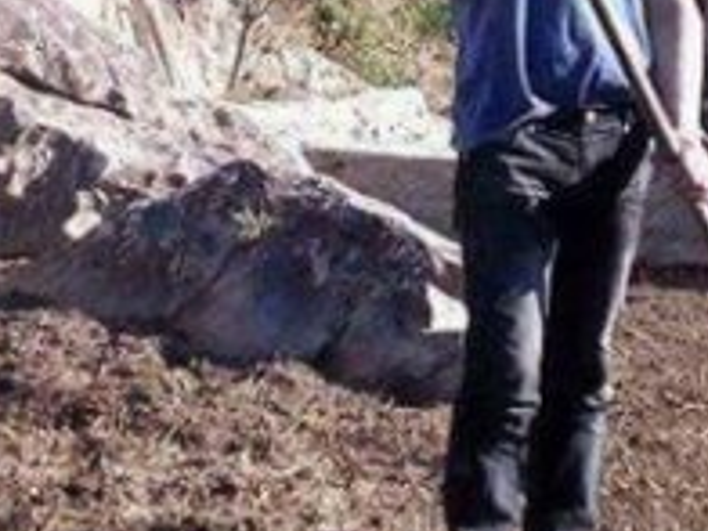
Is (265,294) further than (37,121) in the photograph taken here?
No

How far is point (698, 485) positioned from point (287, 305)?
3.93 ft

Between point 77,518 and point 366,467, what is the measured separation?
698 millimetres

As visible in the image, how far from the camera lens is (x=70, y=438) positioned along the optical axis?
18.0 ft

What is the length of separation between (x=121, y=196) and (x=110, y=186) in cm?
5

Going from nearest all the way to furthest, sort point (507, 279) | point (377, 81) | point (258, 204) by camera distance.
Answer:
point (507, 279)
point (258, 204)
point (377, 81)

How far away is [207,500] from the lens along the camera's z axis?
5.13m

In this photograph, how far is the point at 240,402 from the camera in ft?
18.9

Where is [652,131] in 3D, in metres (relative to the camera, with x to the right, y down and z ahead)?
(0.50, -0.23, 4.40)

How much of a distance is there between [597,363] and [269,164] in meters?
2.67

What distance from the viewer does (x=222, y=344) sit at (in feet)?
20.1

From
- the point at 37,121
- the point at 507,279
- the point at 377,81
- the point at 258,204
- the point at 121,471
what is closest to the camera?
the point at 507,279

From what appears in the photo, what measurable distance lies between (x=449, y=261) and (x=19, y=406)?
1.16 m

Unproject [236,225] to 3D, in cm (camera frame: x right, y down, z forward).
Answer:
(-28, -10, 631)

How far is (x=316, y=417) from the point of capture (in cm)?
569

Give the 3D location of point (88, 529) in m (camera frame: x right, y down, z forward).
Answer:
(-0.49, 0.49, 4.95)

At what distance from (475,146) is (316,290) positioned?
187 centimetres

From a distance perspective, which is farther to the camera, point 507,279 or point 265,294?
point 265,294

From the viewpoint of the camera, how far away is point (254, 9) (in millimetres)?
13472

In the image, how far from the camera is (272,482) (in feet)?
17.2

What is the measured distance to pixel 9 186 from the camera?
7.59m

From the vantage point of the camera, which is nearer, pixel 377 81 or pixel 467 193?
pixel 467 193

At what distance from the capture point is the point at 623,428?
5.77 meters
